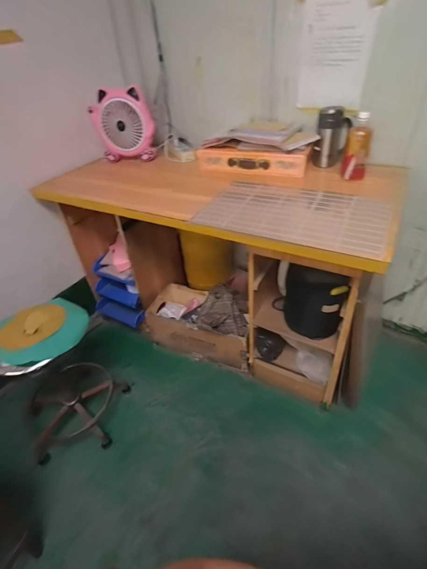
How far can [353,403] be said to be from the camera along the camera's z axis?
1049 mm

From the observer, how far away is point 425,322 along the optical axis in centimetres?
124.2

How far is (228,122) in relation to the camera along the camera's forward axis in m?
1.23

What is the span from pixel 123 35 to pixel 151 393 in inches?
57.03

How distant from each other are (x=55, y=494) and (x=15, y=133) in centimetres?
116.4

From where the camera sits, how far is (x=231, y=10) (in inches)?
40.04

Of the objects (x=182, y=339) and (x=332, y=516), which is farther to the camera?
(x=182, y=339)

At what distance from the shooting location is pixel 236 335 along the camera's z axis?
116.7 centimetres

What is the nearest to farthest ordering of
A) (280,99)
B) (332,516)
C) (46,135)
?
(332,516), (280,99), (46,135)

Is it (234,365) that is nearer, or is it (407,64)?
(407,64)

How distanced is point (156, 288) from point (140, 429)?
57.9cm

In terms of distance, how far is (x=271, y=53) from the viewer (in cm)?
102.2

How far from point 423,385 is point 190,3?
1532mm

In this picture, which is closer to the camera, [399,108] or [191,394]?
[399,108]

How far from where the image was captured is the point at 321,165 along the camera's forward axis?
1.06 meters

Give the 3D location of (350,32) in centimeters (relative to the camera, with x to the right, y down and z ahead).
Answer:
(39.4, -72.6, 89.8)

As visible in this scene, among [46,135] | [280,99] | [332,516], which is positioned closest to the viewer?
[332,516]

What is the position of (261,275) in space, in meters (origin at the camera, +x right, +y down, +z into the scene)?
(0.150, -0.028, 0.976)

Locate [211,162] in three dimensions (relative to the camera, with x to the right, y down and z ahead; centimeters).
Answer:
(-0.6, -42.7, 109.6)

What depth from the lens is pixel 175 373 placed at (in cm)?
129.8

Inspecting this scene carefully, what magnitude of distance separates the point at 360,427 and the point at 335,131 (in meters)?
0.95

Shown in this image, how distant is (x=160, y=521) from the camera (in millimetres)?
911

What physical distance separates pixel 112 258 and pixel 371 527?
1.28 metres
